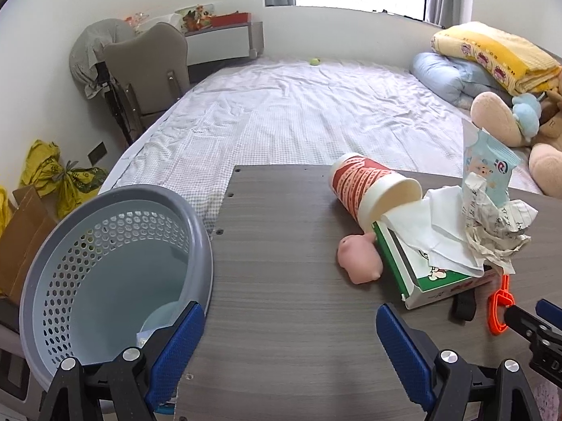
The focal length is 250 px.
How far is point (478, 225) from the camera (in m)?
0.17
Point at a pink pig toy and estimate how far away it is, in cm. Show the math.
Location: (359, 257)
Edges: (352, 234), (365, 283)
Span in pixels = sqrt((365 - 352)**2 + (283 - 234)**2) = 51 px
Physical span ~ 4.3 cm
Distance from the camera = focal length * physical span / span in pixels = 250 * 4.3 / 51 = 21.1 cm
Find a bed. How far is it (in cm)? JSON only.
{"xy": [311, 107], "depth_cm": 67.6}
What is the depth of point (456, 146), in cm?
56.3
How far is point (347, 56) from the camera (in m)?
1.28
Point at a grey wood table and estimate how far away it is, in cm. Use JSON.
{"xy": [291, 291], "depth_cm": 20.5}
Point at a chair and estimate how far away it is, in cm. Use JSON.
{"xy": [146, 70], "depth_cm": 81.9}
